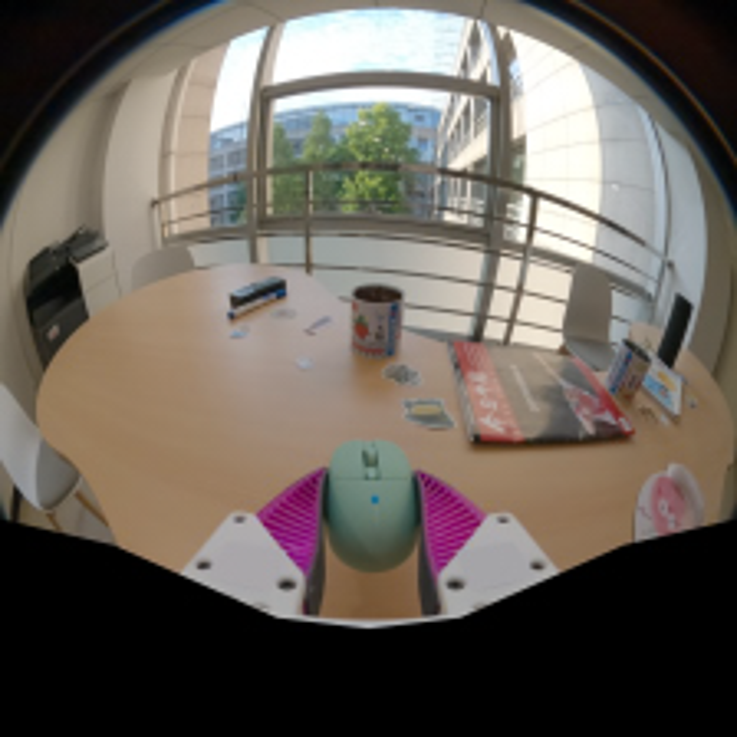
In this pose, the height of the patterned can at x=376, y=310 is 81 mm.
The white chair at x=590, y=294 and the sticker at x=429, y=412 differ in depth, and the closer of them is the sticker.
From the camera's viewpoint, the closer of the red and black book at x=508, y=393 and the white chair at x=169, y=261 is the red and black book.
